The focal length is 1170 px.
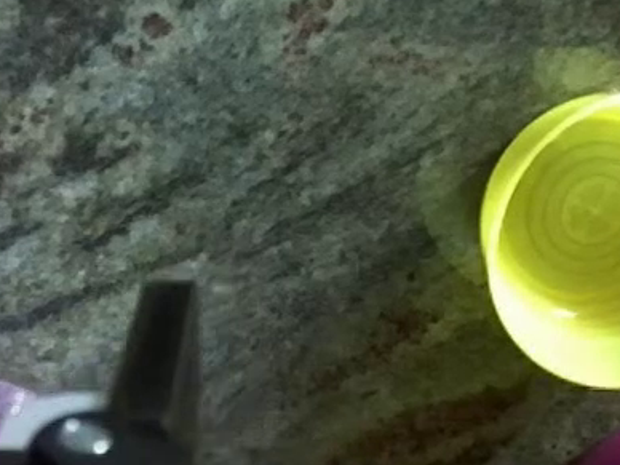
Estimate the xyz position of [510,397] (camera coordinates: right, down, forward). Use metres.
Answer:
(0.087, 0.071, 0.513)

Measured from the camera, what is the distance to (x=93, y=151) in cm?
44.3

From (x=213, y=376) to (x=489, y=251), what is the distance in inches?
4.92

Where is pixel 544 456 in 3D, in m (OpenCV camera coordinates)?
(0.104, 0.100, 0.526)

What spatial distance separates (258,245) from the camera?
0.468 meters

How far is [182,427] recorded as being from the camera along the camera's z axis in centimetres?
13.5

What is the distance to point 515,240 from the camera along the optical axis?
0.484 meters

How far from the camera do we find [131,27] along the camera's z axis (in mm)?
431

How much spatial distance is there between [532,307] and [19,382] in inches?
8.28

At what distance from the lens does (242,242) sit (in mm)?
467

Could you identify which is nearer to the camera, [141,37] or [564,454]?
[141,37]

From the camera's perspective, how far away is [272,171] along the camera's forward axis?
0.459 metres

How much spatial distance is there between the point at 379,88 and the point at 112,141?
105 mm

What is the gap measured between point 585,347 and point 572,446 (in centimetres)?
7.0

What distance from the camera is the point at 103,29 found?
0.429 meters

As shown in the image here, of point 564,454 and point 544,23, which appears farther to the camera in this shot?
point 564,454

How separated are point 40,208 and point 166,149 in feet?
0.175

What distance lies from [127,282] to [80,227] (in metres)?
0.029

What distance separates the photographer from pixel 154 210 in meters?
0.455

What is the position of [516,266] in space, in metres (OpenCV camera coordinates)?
(0.085, 0.014, 0.487)
